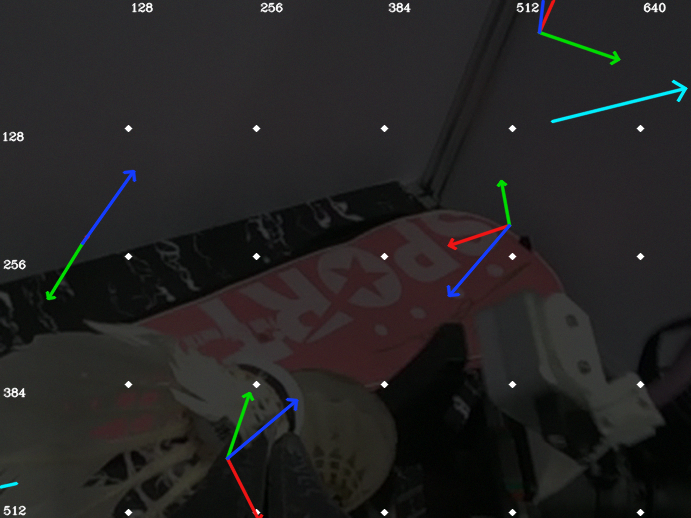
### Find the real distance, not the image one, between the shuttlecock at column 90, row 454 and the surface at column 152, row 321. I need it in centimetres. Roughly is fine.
Taking depth into account, the shuttlecock at column 90, row 454 and the surface at column 152, row 321 are 67 cm apart.

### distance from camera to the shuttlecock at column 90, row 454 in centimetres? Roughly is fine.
From the look of it, the shuttlecock at column 90, row 454 is 16 cm from the camera.

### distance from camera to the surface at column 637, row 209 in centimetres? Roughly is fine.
Relative to the camera, the surface at column 637, row 209 sits at a depth of 98 cm.

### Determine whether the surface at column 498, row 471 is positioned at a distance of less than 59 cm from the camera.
yes

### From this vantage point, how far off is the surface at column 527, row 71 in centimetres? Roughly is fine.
The depth of the surface at column 527, row 71 is 106 cm.

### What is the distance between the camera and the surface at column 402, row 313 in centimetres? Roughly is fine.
The surface at column 402, row 313 sits 94 cm from the camera.

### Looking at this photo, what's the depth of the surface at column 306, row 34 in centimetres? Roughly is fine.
The distance from the camera to the surface at column 306, row 34 is 88 cm.

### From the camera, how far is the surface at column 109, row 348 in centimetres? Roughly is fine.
The depth of the surface at column 109, row 348 is 16 cm.

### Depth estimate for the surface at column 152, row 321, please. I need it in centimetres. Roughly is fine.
From where the picture was taken, the surface at column 152, row 321 is about 82 cm away.

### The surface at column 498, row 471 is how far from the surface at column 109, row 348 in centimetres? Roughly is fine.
Taking depth into account, the surface at column 109, row 348 and the surface at column 498, row 471 are 20 cm apart.

